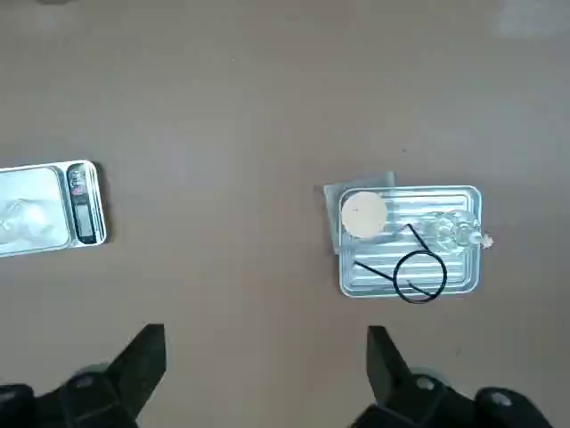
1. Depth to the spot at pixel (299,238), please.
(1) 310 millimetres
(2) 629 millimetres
(2) 629 millimetres
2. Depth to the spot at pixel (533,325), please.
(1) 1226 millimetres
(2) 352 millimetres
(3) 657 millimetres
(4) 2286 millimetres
(3) 657 millimetres
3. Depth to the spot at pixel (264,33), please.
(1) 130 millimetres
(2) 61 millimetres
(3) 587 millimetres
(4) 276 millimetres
(3) 587 millimetres
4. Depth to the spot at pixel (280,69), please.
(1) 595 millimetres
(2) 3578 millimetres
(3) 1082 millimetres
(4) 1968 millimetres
(1) 595 millimetres
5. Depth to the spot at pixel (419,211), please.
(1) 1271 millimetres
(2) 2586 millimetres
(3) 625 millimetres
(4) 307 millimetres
(3) 625 millimetres
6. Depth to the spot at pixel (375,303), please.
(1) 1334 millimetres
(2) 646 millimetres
(2) 646 millimetres
